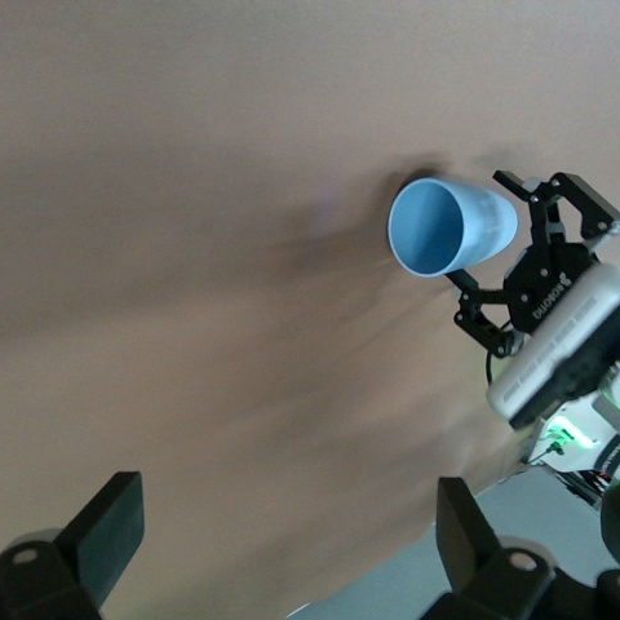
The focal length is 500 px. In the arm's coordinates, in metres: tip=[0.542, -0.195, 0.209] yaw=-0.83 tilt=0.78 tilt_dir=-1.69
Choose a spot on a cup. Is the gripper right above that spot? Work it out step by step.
Cup: at (446, 226)
Where the gripper would land: (115, 245)
Error right in the picture ≈ 0.275 m
Error up in the picture ≈ -0.063 m (measured in the arm's xy plane; from this camera angle, the point appears above the landing spot)
Picture right, in the arm's axes = (cos(yaw), sin(yaw)) = (cos(-0.83), sin(-0.83)) = (0.675, -0.738)
Picture up, in the arm's axes = (-sin(yaw), cos(yaw)) = (0.738, 0.675)
Move = error right * picture right + error up * picture up = 0.275 * (0.675, -0.738) + (-0.063) * (0.738, 0.675) = (0.139, -0.245) m
New position = tip + move = (0.542, -0.195) + (0.139, -0.245) = (0.681, -0.440) m
Distance to move = sqrt(0.139^2 + (-0.245)^2) = 0.282 m
Lined up (within 0.02 m)? 0.282 >= 0.02, so no
